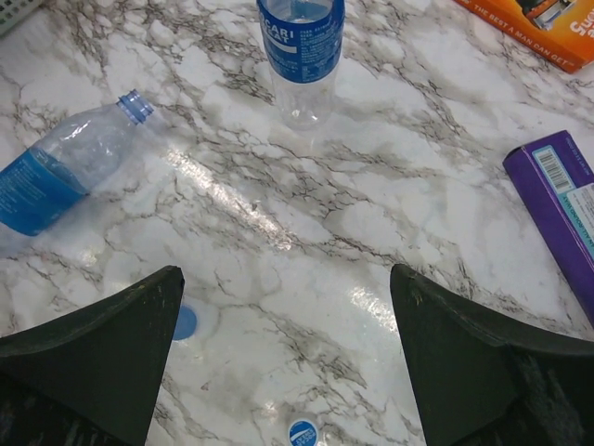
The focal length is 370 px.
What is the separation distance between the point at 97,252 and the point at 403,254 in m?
0.317

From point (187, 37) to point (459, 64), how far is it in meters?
0.316

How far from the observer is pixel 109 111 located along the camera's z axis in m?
0.396

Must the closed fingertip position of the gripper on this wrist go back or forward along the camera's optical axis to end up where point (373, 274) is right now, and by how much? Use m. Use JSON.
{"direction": "forward", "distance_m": 0.215}

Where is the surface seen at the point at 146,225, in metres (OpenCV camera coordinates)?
(-0.162, 0.000, 0.384)

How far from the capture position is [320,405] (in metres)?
0.342

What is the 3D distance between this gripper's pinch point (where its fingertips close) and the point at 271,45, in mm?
196

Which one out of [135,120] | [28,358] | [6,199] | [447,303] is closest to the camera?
[28,358]

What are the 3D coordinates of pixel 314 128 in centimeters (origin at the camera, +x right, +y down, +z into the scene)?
(1.6, -10.5, 39.7)

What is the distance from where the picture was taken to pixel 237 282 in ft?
1.208

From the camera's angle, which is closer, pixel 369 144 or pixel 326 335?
pixel 326 335

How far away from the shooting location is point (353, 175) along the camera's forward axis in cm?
38.6

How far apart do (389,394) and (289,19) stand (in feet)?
1.066

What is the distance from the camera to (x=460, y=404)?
8.4 centimetres

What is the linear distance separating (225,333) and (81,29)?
0.401 metres

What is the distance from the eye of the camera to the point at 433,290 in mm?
109

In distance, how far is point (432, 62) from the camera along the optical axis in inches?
16.10

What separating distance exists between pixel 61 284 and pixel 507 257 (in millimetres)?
457

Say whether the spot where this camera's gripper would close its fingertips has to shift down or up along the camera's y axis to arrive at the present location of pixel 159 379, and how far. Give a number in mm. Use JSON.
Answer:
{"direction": "down", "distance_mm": 34}

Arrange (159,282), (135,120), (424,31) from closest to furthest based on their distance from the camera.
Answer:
(159,282), (135,120), (424,31)

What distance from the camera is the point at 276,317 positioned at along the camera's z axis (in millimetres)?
360

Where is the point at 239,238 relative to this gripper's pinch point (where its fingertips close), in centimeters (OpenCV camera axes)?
(-5.5, -0.6, 22.8)

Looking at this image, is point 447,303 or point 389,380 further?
point 389,380

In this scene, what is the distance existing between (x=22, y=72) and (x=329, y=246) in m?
0.417

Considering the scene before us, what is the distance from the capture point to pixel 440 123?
1.292 ft

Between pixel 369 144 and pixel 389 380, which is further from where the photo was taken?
pixel 369 144

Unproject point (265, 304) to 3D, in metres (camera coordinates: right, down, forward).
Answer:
(-0.033, 0.079, 0.363)
